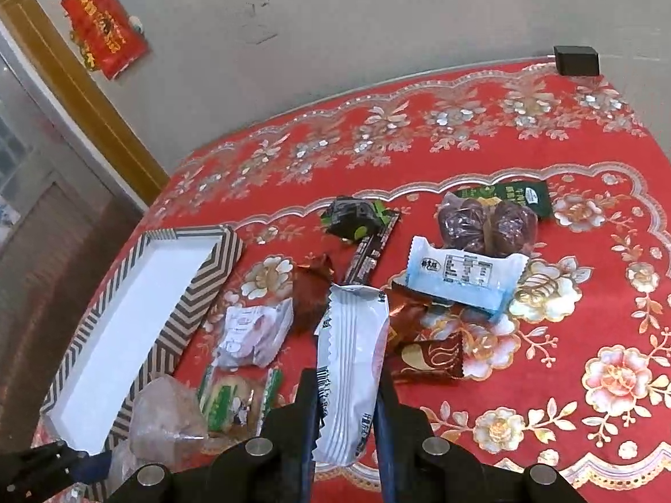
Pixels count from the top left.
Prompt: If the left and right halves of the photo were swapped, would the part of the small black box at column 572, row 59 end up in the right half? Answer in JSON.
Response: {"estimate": "no"}

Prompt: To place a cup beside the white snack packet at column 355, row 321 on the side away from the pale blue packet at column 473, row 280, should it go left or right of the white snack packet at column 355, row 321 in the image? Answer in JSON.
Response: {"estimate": "left"}

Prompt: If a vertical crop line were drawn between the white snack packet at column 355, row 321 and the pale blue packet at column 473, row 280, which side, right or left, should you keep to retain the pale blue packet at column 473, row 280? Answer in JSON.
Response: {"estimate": "right"}

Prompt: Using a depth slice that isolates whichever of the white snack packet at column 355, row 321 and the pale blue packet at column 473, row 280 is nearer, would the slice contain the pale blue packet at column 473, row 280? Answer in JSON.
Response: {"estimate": "no"}

